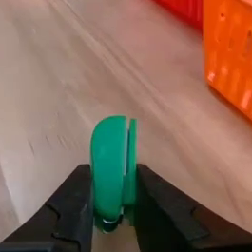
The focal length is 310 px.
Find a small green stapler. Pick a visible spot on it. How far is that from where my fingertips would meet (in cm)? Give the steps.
Where the fingertips would meet: at (115, 176), depth: about 10.9 cm
Small green stapler: at (108, 173), depth: about 10.0 cm
Ahead = object depth - fingertip depth = 10.0 - 10.9 = -0.9 cm
Right of the fingertips: about -0.3 cm
Down from the fingertips: about -0.2 cm
Distance = sqrt(ahead^2 + right^2 + down^2) = sqrt((-0.9)^2 + (-0.3)^2 + (-0.2)^2) = 1.0 cm
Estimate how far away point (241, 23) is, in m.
0.112
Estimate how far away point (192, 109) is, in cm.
15.0
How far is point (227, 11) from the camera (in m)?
0.115
